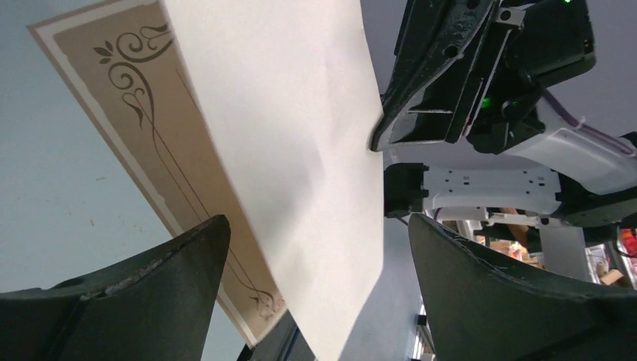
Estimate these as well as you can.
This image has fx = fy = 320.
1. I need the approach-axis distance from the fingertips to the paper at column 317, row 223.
The forward offset of the paper at column 317, row 223 from the gripper's fingertips along the approach axis is 0.7 cm.
